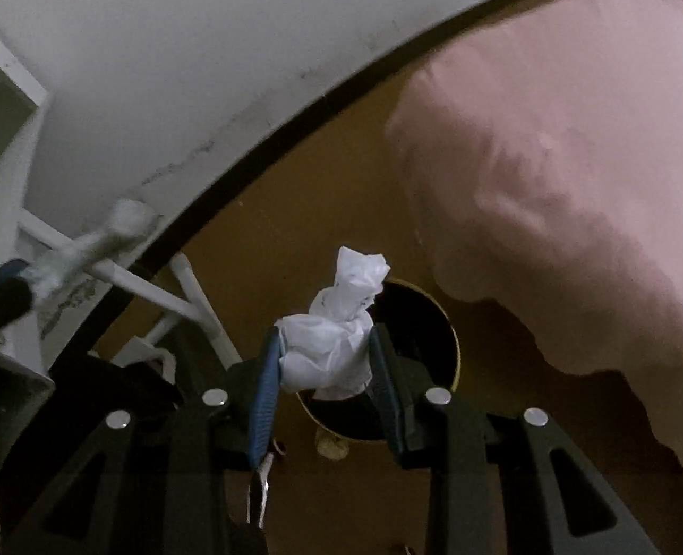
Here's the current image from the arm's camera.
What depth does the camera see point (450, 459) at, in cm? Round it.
6 centimeters, roughly.
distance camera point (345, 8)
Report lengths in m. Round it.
Somewhere near 0.71 meters.
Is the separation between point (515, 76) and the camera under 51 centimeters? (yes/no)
yes
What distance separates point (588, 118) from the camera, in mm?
Approximately 290 millimeters.
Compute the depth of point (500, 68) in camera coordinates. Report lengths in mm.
Somewhere near 345 millimeters.
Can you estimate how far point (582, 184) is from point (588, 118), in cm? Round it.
I get 12 centimeters.
